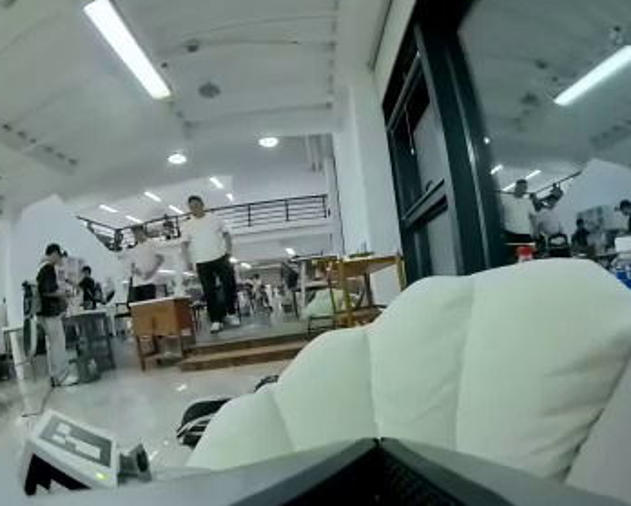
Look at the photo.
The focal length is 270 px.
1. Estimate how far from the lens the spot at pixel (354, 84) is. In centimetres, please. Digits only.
231.9
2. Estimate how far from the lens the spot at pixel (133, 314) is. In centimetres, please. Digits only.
300.5
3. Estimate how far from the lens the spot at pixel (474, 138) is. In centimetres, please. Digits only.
117.8
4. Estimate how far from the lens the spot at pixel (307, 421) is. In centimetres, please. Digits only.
43.4
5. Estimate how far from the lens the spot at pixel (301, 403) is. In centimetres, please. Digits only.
46.5
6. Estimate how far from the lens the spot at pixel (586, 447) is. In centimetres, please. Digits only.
12.7
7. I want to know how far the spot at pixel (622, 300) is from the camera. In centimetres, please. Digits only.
15.8
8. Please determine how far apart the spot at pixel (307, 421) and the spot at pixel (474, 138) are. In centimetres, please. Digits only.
138.5
